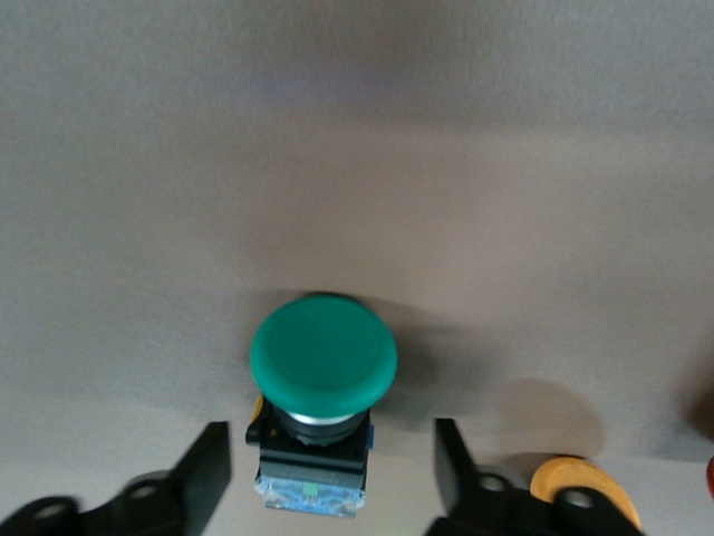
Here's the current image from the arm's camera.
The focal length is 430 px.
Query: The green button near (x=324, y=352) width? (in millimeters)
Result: About 38 millimeters.
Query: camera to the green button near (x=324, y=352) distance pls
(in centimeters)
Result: About 11.3 centimeters.
